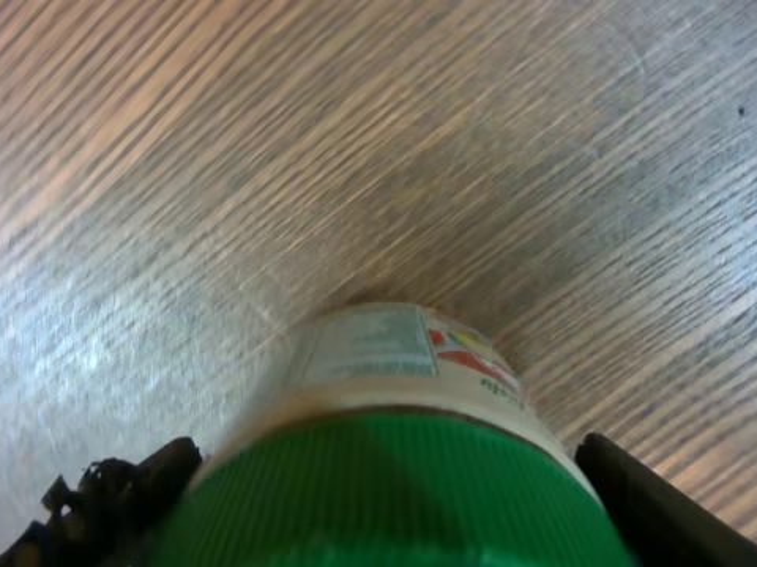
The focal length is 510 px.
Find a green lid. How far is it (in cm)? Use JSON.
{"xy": [368, 489], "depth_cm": 6.1}
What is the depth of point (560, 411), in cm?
13.0
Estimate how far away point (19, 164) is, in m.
0.12
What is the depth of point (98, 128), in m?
0.12
